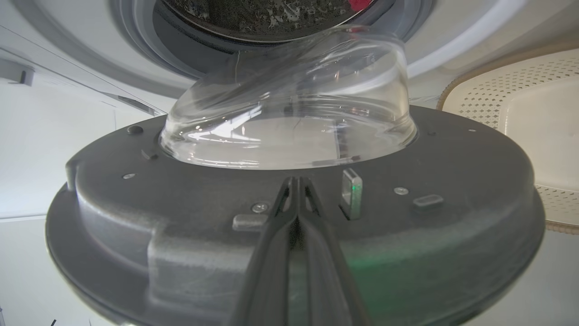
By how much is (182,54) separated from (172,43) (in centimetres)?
1.5

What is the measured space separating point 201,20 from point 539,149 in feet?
1.701

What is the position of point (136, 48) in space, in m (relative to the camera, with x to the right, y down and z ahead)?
(-0.150, -0.130, 0.216)

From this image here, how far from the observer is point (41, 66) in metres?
0.203

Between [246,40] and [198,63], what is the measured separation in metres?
0.081

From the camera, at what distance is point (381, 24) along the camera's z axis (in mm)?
291

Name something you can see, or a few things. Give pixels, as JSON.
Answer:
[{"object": "glass bowl", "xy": [289, 104]}, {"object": "grey rubber ring", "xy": [135, 40]}]

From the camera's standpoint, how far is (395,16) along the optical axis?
0.882 feet

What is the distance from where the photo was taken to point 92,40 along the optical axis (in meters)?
0.194

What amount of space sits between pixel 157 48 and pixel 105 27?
1.73 inches

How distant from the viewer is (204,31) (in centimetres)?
26.0

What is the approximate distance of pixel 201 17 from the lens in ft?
0.818

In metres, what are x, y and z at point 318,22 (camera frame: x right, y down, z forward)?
(0.042, -0.228, 0.321)

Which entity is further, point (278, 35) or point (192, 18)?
point (278, 35)

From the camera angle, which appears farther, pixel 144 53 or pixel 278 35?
pixel 278 35

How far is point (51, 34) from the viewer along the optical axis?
6.69 inches

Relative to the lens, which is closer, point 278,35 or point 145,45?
point 145,45

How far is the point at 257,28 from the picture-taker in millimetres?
301
